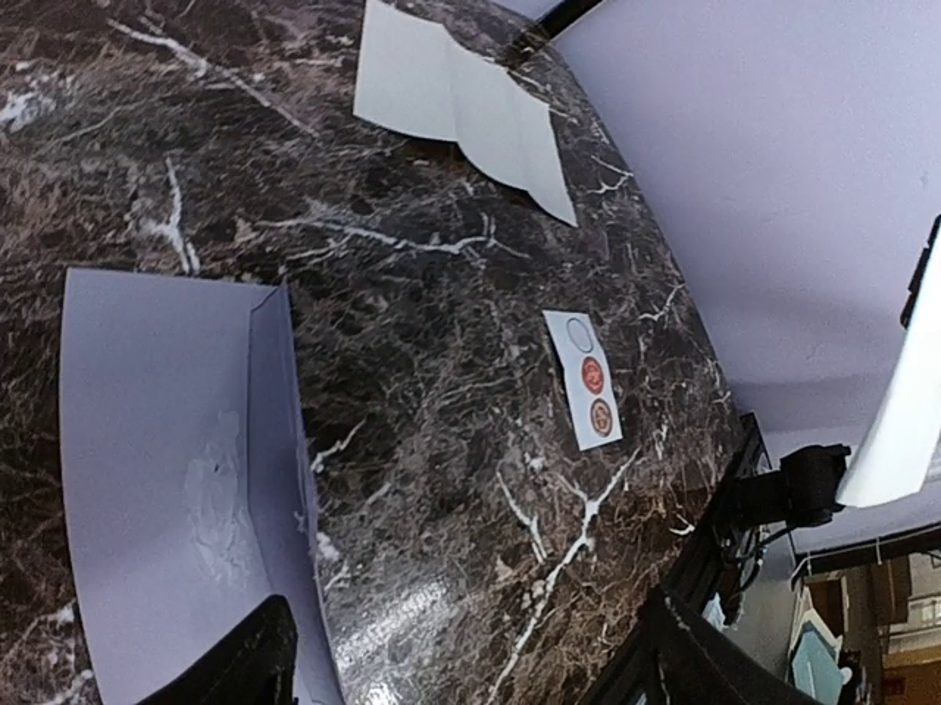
Sweeping right in the camera image, does the gripper travel away from or toward the grey envelope? -> away from
If the marble were slid left in the camera's view with the gripper held still, would the two get closer? -> no
